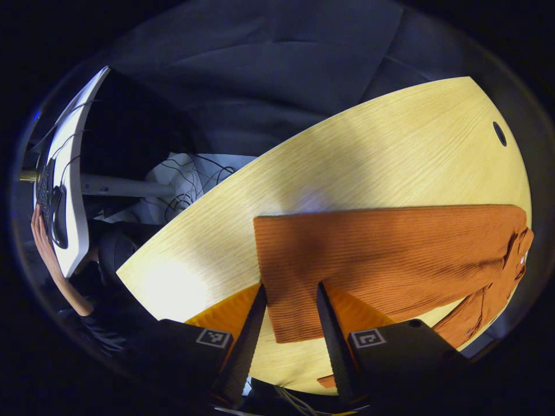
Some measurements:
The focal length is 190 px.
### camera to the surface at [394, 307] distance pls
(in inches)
4.8 in

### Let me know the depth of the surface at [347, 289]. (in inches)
4.9 in

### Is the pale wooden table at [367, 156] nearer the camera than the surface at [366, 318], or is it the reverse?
The surface at [366, 318]

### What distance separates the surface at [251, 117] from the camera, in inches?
27.1 in

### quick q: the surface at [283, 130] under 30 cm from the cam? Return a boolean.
False

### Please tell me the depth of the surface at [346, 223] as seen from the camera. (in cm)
12.4 cm

